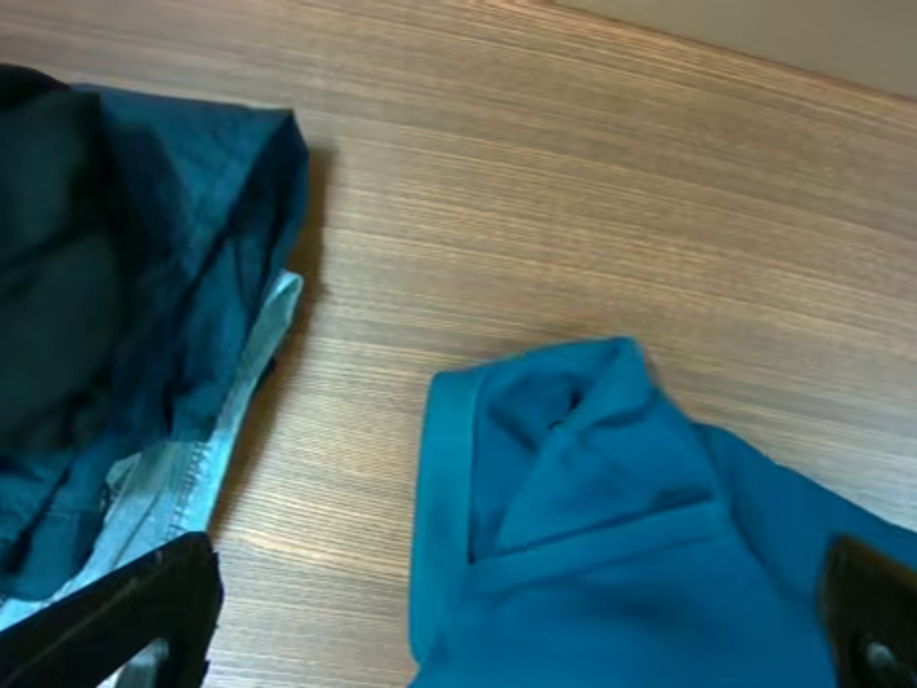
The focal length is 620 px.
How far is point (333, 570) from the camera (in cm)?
37.0
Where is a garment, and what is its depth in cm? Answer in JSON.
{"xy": [18, 285], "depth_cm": 25.2}
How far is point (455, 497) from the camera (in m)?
0.364
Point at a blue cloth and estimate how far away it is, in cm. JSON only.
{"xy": [621, 541], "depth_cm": 36.2}
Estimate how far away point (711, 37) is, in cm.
40.9
